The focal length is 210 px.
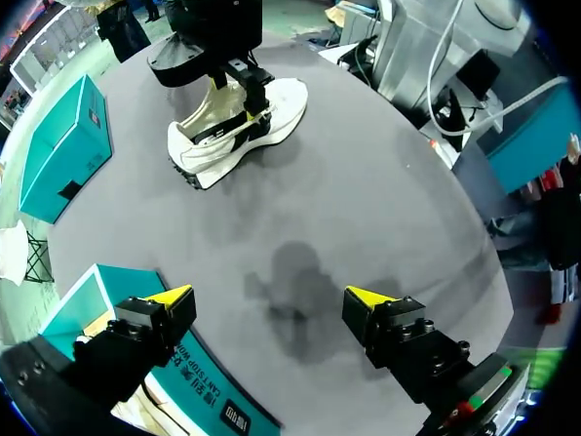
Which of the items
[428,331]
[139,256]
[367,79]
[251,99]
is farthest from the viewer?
[367,79]

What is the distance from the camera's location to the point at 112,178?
0.325 metres

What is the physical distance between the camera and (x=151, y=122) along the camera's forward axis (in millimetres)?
369

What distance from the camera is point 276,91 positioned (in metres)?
0.335

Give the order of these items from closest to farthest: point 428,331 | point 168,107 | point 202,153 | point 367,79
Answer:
point 428,331 → point 202,153 → point 168,107 → point 367,79

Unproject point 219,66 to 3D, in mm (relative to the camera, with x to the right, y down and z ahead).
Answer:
(-67, -149, 154)

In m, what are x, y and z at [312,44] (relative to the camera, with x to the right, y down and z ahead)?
(0.269, -1.859, 1.628)

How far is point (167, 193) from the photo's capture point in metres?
0.325

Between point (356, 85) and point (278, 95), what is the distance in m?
0.239

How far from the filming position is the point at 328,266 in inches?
12.21

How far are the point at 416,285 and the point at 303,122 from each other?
37.7 centimetres

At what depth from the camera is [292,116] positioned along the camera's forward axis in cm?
34.5

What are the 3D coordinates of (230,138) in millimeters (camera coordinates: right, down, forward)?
(-88, -119, 281)

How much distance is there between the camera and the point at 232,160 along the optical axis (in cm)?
33.7

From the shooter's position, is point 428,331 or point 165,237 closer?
point 428,331

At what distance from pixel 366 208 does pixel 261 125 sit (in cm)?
22.3

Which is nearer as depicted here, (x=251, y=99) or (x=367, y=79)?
(x=251, y=99)

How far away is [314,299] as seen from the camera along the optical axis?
29.5 cm

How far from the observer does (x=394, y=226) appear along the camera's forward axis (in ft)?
1.096

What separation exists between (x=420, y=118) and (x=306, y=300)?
0.894 meters

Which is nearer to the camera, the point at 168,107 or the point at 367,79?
the point at 168,107

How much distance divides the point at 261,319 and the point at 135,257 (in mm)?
249

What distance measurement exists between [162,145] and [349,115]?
15.90 inches
